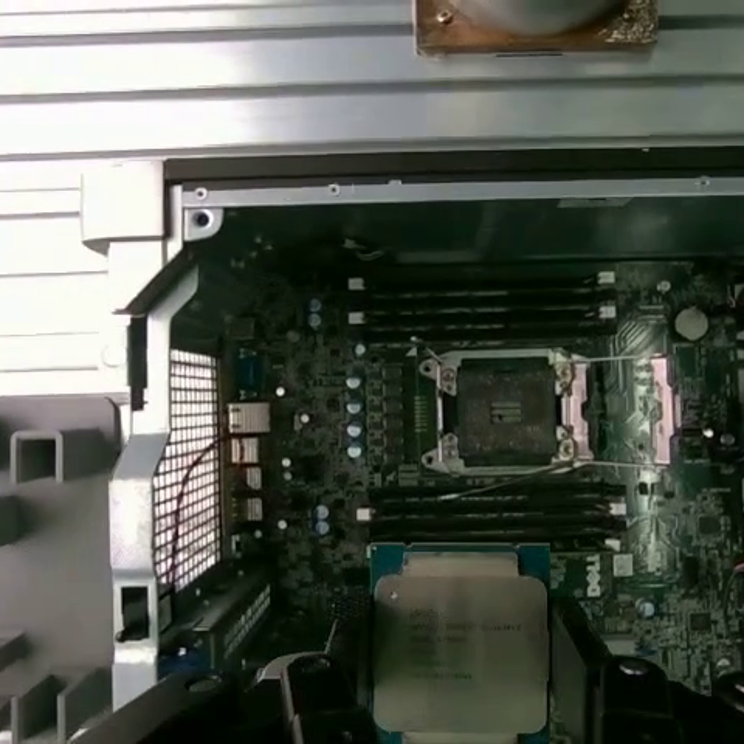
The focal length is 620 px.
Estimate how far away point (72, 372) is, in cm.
39.7
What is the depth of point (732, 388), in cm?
37.3
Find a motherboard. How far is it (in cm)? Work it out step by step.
Position in the image: (465, 403)
Opposite edges: (232, 452), (732, 478)
Size in the image = sqrt((732 - 232)^2 + (478 - 452)^2) = 501 px
Actual size ≈ 29.7 cm
Depth = focal length * actual size / size in the image = 620 * 29.7 / 501 = 36.8 cm
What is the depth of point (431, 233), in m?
0.30
